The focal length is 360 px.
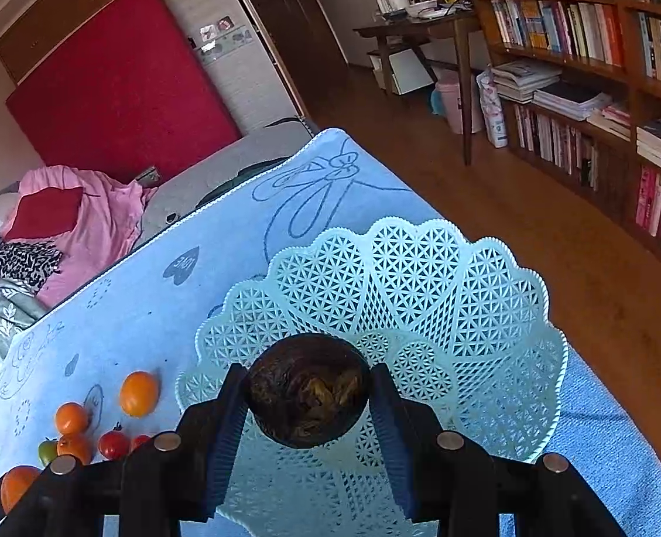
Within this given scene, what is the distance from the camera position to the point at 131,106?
2.49m

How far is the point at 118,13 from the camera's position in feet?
6.66

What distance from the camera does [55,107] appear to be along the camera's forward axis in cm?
231.7

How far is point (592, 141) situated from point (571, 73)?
14.16 inches

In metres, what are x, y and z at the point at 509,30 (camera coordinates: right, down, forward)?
(0.802, -1.046, 1.186)

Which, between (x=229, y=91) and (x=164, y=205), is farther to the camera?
(x=229, y=91)

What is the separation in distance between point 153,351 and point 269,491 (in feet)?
0.81

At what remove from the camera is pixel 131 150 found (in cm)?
267.3

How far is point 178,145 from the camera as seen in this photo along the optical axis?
2759mm

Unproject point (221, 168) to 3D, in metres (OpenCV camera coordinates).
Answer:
(-0.598, -0.556, 1.879)

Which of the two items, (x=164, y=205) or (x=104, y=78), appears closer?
(x=164, y=205)

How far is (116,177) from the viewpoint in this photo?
2.76 meters

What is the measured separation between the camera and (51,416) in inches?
12.89

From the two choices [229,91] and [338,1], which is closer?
[229,91]

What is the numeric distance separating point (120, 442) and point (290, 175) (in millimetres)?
411

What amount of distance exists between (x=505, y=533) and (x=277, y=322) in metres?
0.20

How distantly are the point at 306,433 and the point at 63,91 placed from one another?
358.8 cm

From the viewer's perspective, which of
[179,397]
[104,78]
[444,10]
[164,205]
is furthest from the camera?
[104,78]

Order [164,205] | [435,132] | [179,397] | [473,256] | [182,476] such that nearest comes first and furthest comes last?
1. [182,476]
2. [179,397]
3. [473,256]
4. [164,205]
5. [435,132]

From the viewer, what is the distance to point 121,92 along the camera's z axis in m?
2.40

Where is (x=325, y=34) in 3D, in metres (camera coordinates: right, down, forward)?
(-0.010, -3.510, 4.579)

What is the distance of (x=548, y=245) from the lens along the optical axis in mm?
1131

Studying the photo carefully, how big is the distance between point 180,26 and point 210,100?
0.86 meters
